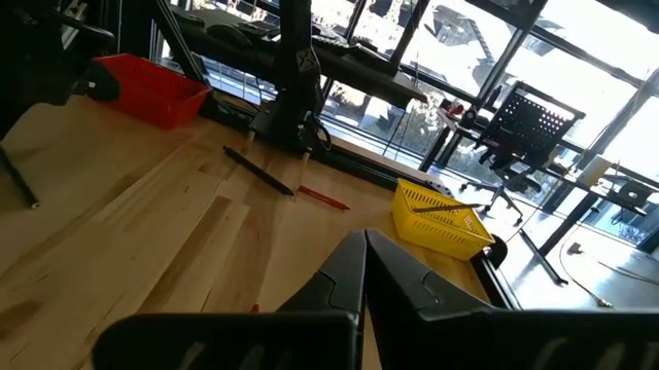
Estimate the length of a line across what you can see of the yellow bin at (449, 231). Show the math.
Real size ≈ 15.9 cm
Edges: (393, 206), (492, 242)
Size in the image = √((492 − 393)² + (242 − 206)²) = 105 px
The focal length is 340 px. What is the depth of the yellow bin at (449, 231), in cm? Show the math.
Depth = focal length × real size / size in the image = 340 × 15.9 / 105 = 51.5 cm
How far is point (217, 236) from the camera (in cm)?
36.3
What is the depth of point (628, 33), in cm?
318.7
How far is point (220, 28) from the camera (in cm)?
90.2
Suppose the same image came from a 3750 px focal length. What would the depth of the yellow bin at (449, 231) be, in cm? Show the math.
Depth = focal length × real size / size in the image = 3750 × 15.9 / 105 = 567.9 cm
